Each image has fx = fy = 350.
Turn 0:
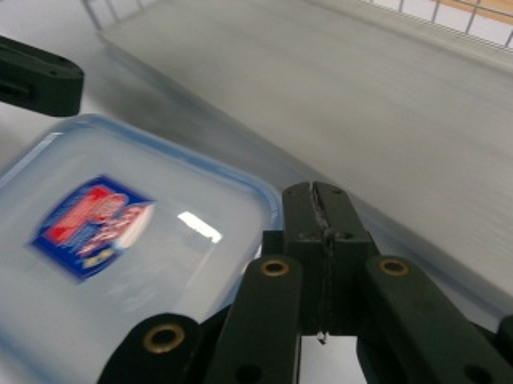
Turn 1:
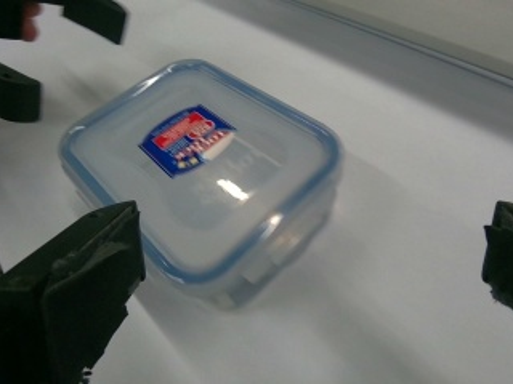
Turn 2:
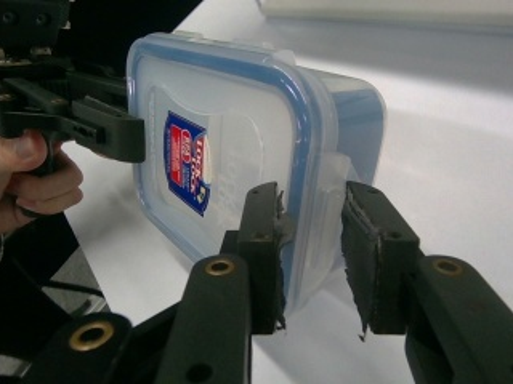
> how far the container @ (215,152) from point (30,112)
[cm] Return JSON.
{"estimate_cm": 11.6}
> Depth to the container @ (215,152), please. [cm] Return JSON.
{"estimate_cm": 13.1}
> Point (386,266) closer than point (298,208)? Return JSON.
{"estimate": true}
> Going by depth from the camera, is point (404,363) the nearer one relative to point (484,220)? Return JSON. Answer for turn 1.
{"estimate": true}
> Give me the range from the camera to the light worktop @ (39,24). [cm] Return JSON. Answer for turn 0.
{"estimate_cm": 32.4}
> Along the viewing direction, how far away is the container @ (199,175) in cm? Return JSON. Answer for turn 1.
{"estimate_cm": 14.9}
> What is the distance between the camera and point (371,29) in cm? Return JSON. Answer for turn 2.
{"estimate_cm": 27.3}
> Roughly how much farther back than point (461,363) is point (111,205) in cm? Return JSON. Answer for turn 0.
{"estimate_cm": 8.7}
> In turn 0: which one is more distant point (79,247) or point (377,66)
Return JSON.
{"estimate": "point (377,66)"}
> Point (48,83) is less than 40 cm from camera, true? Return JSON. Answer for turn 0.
{"estimate": true}
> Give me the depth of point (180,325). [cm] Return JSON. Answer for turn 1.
{"estimate_cm": 16.7}
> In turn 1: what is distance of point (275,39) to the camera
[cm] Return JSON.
{"estimate_cm": 29.1}
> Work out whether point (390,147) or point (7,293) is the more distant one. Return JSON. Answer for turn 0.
{"estimate": "point (390,147)"}
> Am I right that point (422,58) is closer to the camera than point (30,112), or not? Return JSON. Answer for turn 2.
{"estimate": false}
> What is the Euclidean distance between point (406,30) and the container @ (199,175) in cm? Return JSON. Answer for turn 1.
{"estimate_cm": 19.8}
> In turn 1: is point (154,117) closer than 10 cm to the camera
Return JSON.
{"estimate": false}
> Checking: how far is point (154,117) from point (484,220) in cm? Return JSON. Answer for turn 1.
{"estimate_cm": 17.3}
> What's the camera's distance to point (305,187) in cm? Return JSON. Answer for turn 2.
{"estimate_cm": 9.0}
